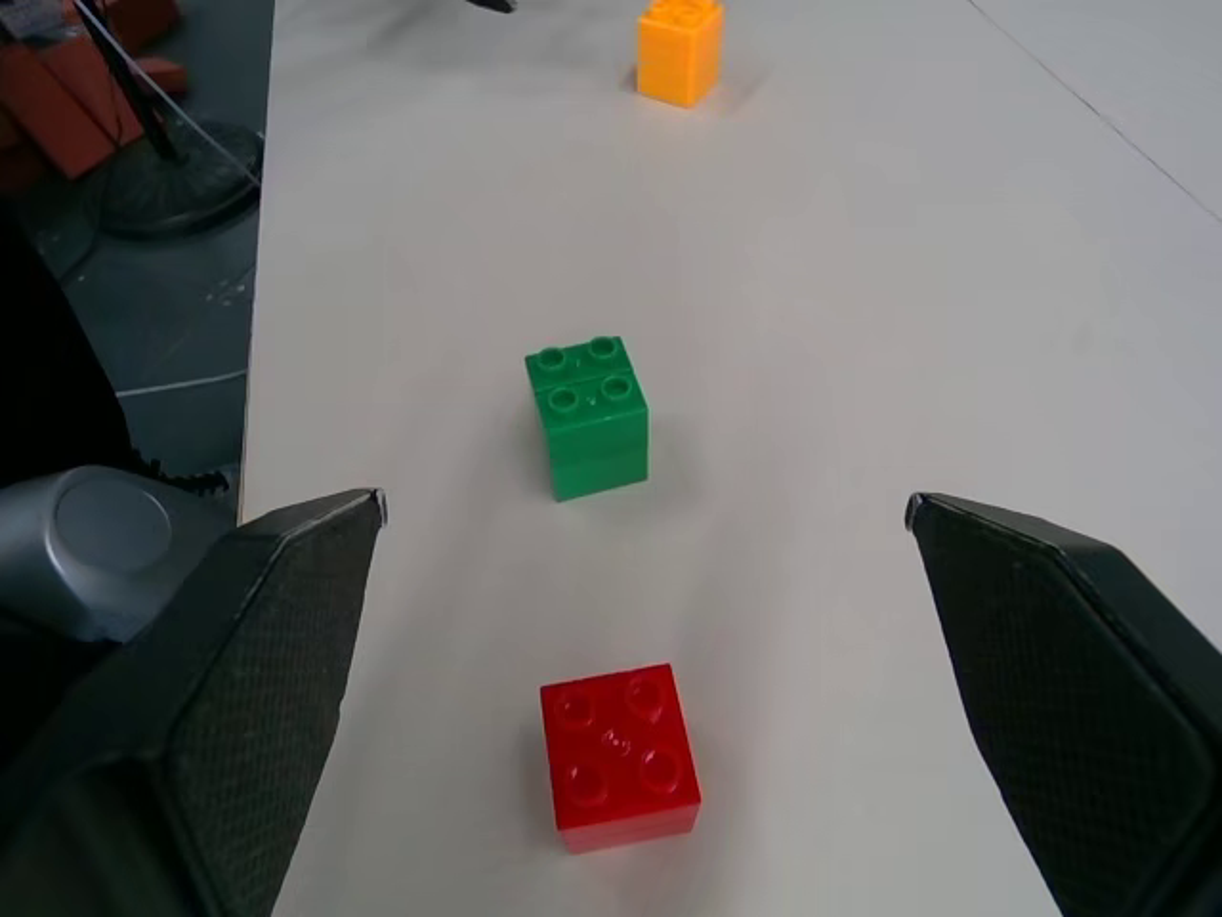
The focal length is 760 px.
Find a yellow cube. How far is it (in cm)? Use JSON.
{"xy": [680, 29], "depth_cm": 34.4}
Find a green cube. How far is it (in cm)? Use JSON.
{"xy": [587, 392], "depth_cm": 21.4}
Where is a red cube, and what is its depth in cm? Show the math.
Pixel: (625, 788)
Edge pixels: (550, 771), (689, 745)
Span in pixels = √((689 - 550)² + (771 - 745)²) = 141 px
True span ≈ 3.0 cm
Distance = focal length · true span / span in pixels = 760 · 3.0 / 141 = 16.2 cm
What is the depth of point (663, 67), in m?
0.36
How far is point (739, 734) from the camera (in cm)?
18.9
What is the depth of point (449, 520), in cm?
23.6
